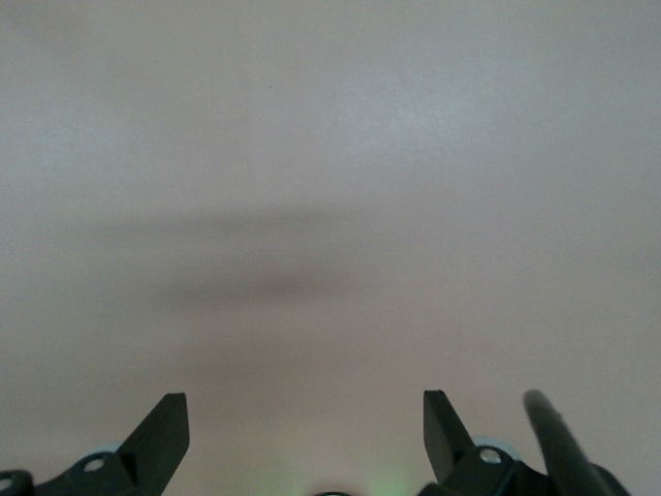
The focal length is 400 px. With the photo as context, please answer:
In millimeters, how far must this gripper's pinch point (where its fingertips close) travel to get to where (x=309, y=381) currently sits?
509

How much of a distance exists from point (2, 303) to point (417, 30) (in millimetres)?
751

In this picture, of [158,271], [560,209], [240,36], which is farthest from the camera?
[158,271]

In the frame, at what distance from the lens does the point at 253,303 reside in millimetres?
621

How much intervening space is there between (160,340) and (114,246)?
0.164m

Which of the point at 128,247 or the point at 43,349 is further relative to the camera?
the point at 43,349

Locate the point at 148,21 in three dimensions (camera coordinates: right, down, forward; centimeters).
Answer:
(-25.1, -31.0, 53.7)

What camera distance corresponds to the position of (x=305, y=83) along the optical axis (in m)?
0.550

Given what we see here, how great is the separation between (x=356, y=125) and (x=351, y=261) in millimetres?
197

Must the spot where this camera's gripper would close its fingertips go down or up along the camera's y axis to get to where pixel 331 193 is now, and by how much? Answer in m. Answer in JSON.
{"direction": "up", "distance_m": 0.141}

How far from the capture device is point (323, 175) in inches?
22.69

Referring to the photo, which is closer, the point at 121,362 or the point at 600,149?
the point at 600,149

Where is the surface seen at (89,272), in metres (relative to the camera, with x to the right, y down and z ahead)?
(-0.380, 0.035, 0.618)

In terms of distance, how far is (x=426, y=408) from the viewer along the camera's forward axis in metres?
0.153

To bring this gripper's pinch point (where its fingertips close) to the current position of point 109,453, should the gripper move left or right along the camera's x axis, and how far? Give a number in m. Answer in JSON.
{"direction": "left", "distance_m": 0.050}

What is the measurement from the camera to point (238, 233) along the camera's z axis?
598mm

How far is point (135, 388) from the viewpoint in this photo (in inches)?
25.90

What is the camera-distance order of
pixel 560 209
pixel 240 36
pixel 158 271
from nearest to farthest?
pixel 240 36, pixel 560 209, pixel 158 271

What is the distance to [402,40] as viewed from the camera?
0.534 m

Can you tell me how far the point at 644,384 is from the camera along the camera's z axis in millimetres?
633

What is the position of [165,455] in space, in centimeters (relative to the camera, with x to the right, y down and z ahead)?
(-5.5, 6.8, 13.0)

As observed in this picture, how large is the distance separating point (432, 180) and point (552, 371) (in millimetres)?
365

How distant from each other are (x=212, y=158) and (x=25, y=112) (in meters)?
0.275

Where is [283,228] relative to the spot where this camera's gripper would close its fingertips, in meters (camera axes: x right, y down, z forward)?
(-0.063, -0.091, 0.431)

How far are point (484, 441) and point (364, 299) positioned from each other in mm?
312

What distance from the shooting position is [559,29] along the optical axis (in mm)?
524

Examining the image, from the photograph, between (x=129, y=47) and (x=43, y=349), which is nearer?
(x=129, y=47)
